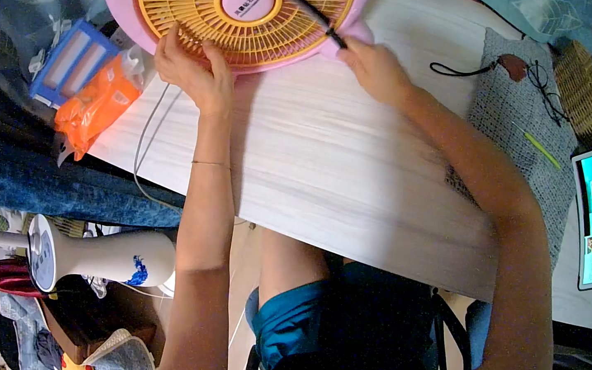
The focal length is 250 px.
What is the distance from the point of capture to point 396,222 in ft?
0.988

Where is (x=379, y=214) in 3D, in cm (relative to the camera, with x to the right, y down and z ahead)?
(10.6, 3.6, 30.8)

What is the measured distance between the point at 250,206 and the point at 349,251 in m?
0.145

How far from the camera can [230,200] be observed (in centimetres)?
31.9

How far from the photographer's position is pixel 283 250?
56.0 centimetres

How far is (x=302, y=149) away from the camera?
345 mm

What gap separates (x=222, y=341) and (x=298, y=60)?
0.407 m

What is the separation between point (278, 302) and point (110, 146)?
21.09 inches

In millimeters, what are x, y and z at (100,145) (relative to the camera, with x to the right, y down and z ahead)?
(-454, -102, 459)

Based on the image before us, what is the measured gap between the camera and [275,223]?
1.079 ft

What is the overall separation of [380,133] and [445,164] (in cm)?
10.0

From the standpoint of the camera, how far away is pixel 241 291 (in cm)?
110.2

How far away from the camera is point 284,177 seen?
13.34 inches

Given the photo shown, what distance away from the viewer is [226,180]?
317 millimetres

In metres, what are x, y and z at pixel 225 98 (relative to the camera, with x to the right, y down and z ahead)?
(-0.089, -0.112, 0.303)

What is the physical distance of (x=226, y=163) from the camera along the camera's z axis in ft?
1.045

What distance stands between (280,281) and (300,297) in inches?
2.47

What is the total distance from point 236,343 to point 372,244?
109.9cm
